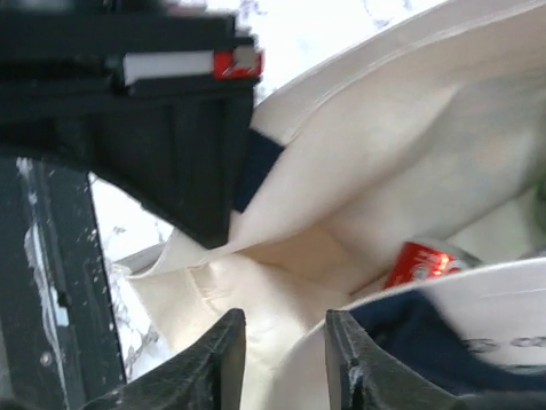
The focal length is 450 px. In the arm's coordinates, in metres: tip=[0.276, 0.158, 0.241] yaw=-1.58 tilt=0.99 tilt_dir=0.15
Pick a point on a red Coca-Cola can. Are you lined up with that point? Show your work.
Red Coca-Cola can: pixel (425, 259)
Where the gripper would land if lowered straight down: (356, 308)
Error right in the image: about 0.053 m
Error up in the image: about 0.033 m
Image right, in the arm's axes = (cos(yaw), sin(yaw)) = (cos(-1.58), sin(-1.58)) = (-0.009, -1.000)
Image up, in the arm's axes = (-sin(yaw), cos(yaw)) = (1.000, -0.009)
Move = error right * image right + error up * image up = 0.053 * (-0.009, -1.000) + 0.033 * (1.000, -0.009) = (0.033, -0.053) m
New position = tip + move = (0.276, 0.158) + (0.033, -0.053) = (0.309, 0.105) m
Length of the move = sqrt(0.033^2 + (-0.053)^2) = 0.062 m
Lined up (within 0.02 m)? 0.062 >= 0.02, so no
